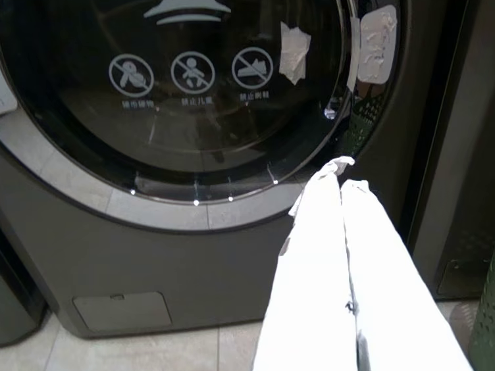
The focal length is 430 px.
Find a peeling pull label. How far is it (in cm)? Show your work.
Position in the image: (380, 22)
Endpoints: (375, 83), (379, 8)
Apparent size = √((379 - 375)² + (83 - 8)²) = 75 px
Real size ≈ 9.6 cm
Depth = focal length × real size / apparent size = 430 × 9.6 / 75 = 55.0 cm
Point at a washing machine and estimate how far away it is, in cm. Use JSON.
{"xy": [143, 96], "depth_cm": 55.9}
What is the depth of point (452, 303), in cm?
94.9
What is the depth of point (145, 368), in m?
0.830
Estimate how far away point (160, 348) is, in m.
0.859
